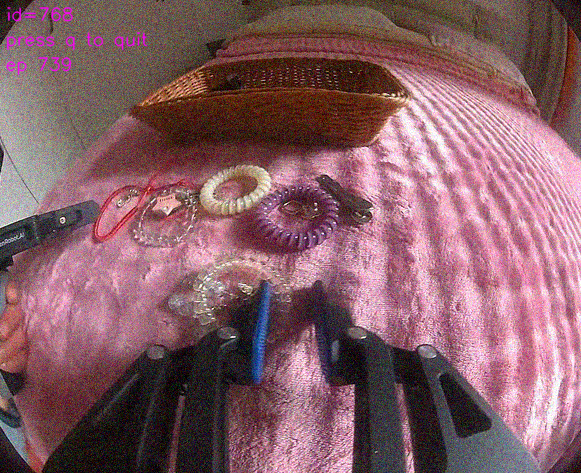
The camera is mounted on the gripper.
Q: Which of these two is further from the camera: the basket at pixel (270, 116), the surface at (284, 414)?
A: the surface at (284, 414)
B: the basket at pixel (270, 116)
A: B
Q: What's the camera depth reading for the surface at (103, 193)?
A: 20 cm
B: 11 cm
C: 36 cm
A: A
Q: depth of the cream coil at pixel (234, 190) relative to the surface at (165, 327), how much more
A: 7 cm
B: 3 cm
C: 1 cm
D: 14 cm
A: A
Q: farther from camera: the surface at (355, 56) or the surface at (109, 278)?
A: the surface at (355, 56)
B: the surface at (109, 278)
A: A
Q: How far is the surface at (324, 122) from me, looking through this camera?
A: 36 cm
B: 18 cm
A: B
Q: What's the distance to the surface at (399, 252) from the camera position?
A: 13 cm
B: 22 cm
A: A
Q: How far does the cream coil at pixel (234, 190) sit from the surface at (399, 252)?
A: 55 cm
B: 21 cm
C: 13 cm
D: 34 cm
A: C
